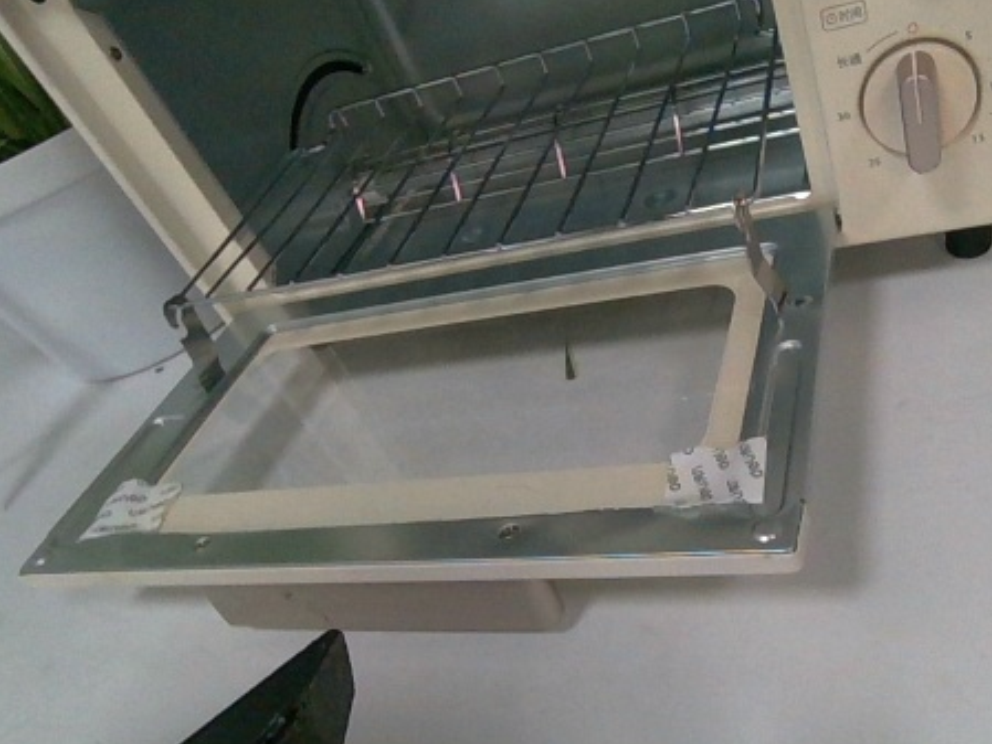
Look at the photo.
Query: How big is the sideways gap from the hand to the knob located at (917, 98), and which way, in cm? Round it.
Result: About 8cm right, I think.
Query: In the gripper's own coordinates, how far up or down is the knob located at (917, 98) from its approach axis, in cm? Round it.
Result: The gripper should go 3cm up.
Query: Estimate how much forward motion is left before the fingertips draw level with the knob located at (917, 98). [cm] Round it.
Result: Roughly 21cm ahead of the tips.
